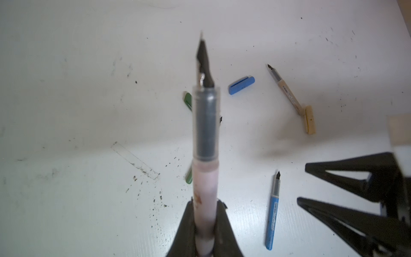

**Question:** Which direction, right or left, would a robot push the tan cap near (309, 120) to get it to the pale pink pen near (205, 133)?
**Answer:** left

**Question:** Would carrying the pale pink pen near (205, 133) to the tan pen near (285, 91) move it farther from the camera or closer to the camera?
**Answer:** farther

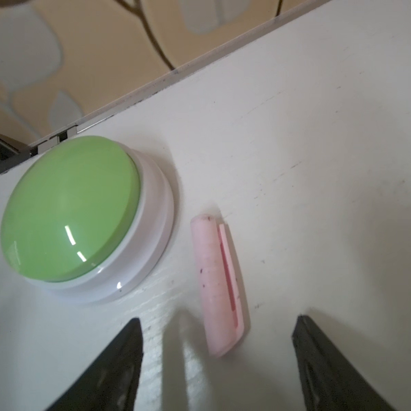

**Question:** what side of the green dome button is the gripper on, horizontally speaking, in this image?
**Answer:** right

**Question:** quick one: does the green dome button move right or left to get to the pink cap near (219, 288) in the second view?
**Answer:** right

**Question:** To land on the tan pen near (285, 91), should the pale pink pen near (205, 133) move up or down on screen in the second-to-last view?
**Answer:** up

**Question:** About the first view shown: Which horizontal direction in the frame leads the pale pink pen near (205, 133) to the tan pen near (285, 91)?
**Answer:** right

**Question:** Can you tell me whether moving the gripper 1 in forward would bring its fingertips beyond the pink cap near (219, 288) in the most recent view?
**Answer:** yes

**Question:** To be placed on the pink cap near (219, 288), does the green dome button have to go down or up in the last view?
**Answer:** down

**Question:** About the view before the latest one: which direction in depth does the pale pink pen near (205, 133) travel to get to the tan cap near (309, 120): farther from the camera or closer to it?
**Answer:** farther

